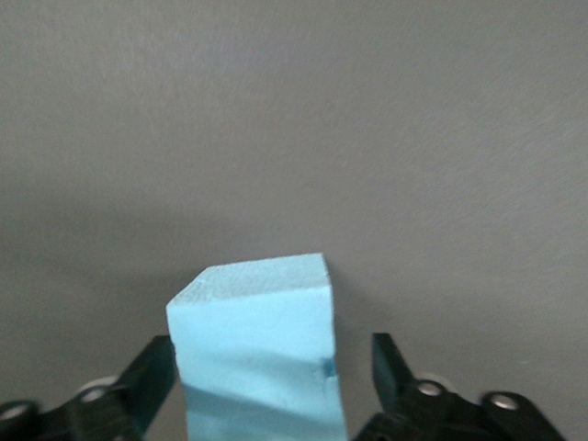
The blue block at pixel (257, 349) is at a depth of 129mm.
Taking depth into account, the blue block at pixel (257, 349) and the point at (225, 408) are 26mm apart.
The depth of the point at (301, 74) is 174mm.
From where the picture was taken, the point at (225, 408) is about 132mm away.
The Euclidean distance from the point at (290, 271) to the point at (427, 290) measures 76mm.
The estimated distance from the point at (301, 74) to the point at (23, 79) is 140mm.
